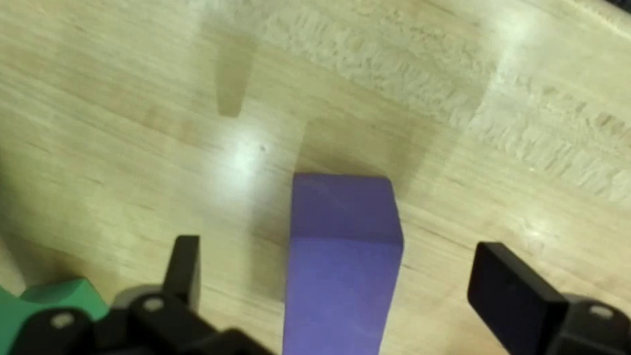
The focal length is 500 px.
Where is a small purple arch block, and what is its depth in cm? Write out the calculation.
Location: (346, 227)
Edges: (287, 272), (396, 280)
Apparent size = sqrt((396 - 287)**2 + (280 - 272)**2) = 109 px
Real size ~ 3.6 cm
Depth = focal length * real size / apparent size = 500 * 3.6 / 109 = 16.5 cm
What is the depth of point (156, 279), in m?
0.241
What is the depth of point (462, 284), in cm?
22.2
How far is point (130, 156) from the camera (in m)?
0.200
